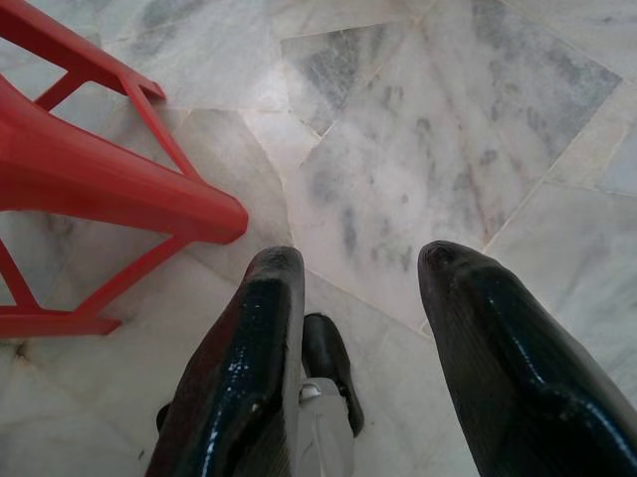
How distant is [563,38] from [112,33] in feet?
2.65

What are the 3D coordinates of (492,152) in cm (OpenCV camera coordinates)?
(28.4, -13.4, 65.1)

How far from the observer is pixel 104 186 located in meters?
0.39

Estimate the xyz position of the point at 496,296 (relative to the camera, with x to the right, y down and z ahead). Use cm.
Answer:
(3.0, 1.0, 6.7)

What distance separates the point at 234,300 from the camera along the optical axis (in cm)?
7.0

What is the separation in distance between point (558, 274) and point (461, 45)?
40.8cm

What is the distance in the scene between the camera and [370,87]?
680mm

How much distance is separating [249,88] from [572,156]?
1.805ft

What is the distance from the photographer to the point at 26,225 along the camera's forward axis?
0.74 metres

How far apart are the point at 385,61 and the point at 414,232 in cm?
29.6

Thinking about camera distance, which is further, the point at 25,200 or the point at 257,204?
the point at 257,204

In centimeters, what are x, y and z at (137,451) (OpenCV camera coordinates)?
(-31.5, 38.2, 70.1)

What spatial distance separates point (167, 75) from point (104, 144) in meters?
0.39

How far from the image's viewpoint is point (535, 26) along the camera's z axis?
659 mm

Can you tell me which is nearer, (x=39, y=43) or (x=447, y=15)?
(x=39, y=43)

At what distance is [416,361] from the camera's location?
2.089 feet

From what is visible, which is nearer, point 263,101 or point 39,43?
point 39,43

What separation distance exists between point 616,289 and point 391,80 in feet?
1.60

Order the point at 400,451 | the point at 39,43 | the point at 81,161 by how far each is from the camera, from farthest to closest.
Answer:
the point at 400,451
the point at 39,43
the point at 81,161

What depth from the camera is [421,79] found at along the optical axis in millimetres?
672

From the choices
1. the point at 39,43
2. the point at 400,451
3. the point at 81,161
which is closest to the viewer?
the point at 81,161

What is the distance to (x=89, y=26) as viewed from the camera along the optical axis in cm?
77.8

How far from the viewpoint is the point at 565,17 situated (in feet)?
2.15
